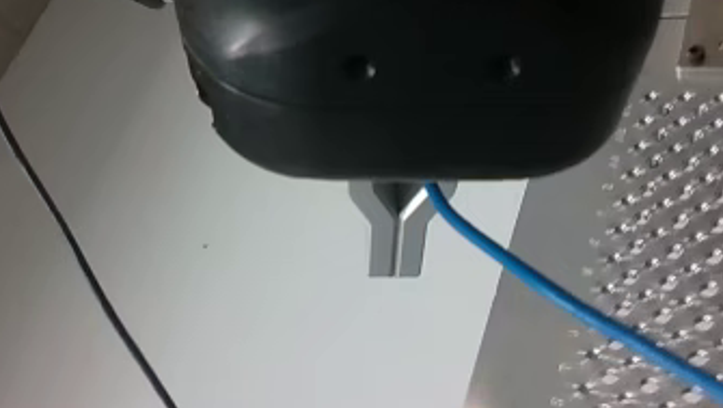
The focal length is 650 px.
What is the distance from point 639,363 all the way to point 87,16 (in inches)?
75.06

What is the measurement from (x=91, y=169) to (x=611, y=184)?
133.7cm

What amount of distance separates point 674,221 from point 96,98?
155.0cm

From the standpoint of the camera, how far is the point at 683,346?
34.8 centimetres

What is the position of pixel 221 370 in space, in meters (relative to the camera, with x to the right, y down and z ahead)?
(-0.230, 0.272, 1.061)

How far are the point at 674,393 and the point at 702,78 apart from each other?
206 mm

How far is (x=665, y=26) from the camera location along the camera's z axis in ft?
1.50

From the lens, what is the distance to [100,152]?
152.2cm

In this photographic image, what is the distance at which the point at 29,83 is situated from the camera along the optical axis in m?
1.83

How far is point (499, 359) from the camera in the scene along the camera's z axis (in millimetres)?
381

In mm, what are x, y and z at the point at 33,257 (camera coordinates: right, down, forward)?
(-723, 119, 1432)

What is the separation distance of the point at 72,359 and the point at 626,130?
3.729ft

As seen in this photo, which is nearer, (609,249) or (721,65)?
(609,249)

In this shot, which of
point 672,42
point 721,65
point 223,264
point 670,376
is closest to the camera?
point 670,376

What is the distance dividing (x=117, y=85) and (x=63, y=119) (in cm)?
16.8

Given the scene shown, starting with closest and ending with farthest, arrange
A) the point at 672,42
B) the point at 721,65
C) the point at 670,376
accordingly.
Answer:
the point at 670,376 → the point at 721,65 → the point at 672,42

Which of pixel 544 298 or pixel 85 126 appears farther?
pixel 85 126

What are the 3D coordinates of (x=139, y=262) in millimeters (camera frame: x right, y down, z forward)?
(-435, 114, 1271)

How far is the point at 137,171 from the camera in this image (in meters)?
1.43

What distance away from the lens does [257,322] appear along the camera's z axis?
107.4 centimetres

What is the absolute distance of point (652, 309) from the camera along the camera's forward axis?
36.3 cm

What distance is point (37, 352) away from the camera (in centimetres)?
127.9

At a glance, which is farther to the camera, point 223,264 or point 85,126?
point 85,126
